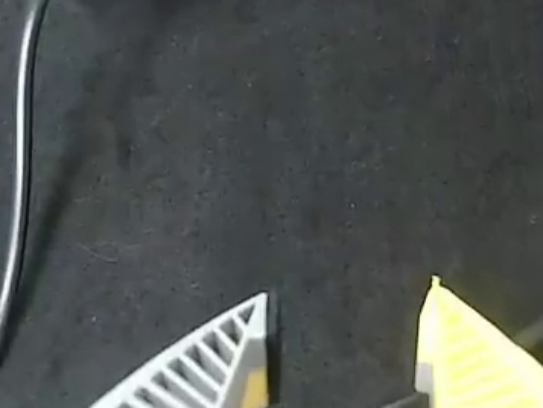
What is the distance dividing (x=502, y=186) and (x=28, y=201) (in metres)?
0.119

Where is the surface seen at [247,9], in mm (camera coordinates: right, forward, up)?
(-6, 185, 52)

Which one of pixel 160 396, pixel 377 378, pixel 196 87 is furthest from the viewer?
pixel 196 87

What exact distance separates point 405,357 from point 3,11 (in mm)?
153

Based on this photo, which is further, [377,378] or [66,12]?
[66,12]

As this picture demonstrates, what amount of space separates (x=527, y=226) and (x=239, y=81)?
0.264ft

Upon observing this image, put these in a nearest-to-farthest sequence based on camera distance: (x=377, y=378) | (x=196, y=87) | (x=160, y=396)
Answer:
(x=160, y=396), (x=377, y=378), (x=196, y=87)

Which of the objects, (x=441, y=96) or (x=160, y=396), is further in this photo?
(x=441, y=96)

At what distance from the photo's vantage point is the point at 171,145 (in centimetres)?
17.9

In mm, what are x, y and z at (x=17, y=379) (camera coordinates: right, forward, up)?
(-61, 172, -43)

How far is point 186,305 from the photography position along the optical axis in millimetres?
164

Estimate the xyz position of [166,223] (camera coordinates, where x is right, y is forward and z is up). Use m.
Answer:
(-0.026, 0.172, -0.005)

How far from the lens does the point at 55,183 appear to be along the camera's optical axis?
7.31 inches

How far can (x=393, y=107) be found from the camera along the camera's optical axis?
0.539 ft

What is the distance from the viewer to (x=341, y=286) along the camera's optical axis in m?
0.154

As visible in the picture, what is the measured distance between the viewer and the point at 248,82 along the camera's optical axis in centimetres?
17.8

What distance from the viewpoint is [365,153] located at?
6.40 inches

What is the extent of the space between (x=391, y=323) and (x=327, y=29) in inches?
3.03

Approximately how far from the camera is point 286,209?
164 mm

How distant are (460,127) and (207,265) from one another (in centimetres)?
6.8

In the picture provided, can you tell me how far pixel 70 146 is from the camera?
188 mm

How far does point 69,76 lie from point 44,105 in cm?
1.0

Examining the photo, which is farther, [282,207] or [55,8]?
[55,8]
